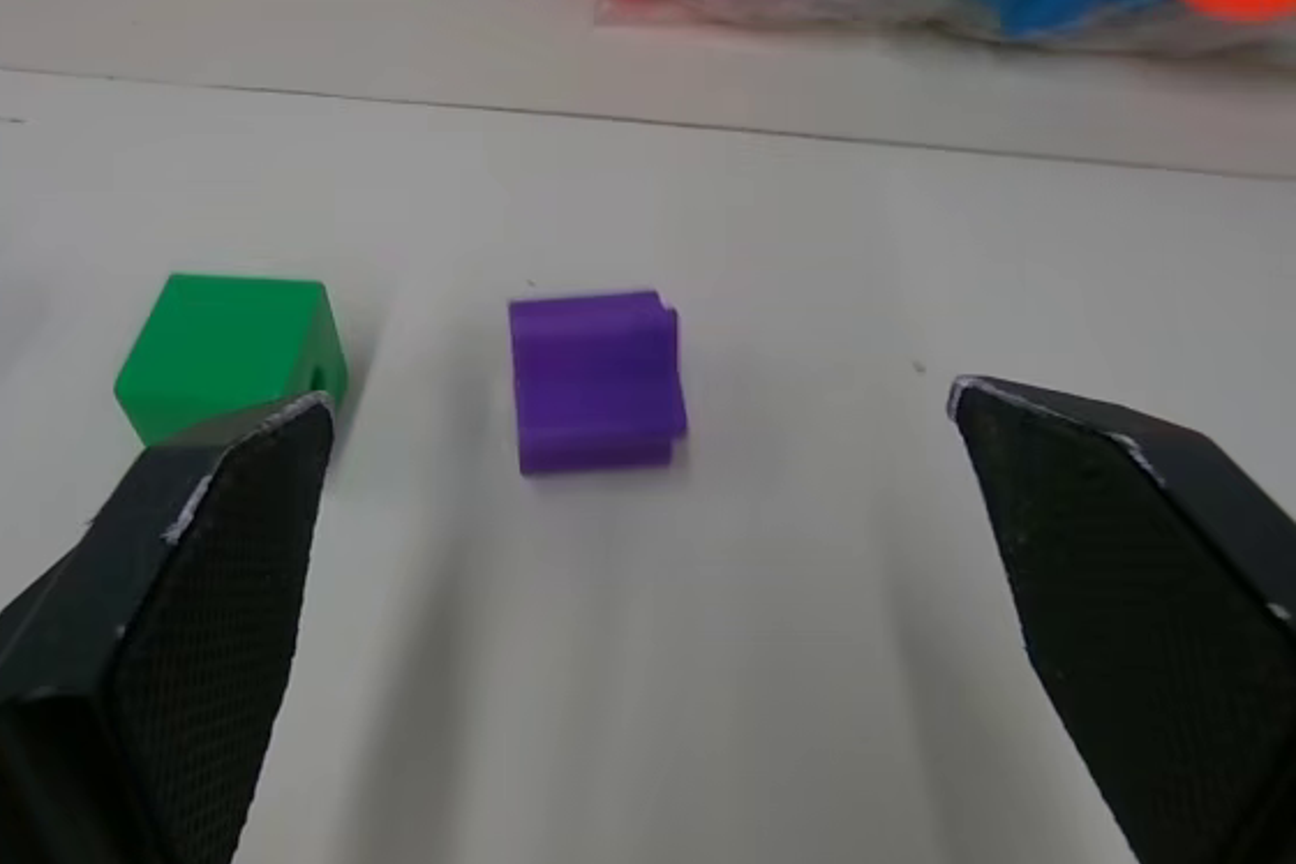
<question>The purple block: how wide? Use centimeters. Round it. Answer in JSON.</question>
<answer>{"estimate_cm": 3}</answer>
